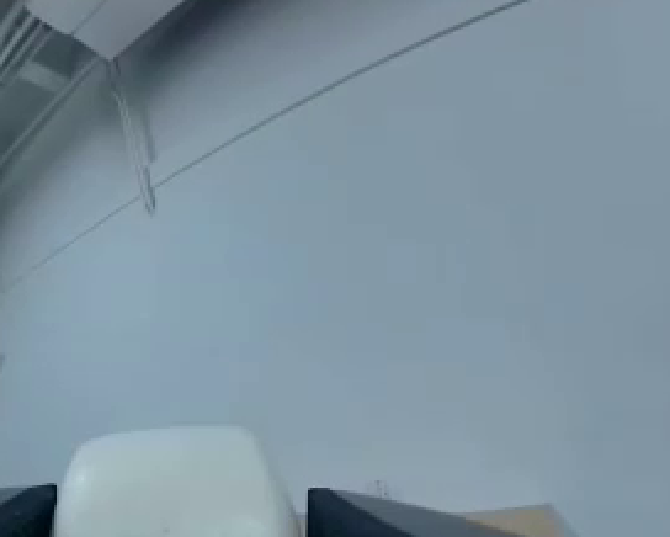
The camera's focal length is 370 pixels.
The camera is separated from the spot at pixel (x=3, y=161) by 1.81 meters.
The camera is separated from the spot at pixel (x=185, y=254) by 1.37 meters.
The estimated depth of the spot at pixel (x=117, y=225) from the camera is 1.52 meters.
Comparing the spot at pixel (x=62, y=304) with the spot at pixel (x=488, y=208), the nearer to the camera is the spot at pixel (x=488, y=208).
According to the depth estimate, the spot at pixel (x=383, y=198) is 1.18 meters from the camera.
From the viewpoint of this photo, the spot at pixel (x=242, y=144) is 1.38 meters away.
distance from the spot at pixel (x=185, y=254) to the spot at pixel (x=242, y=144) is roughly 0.48 meters
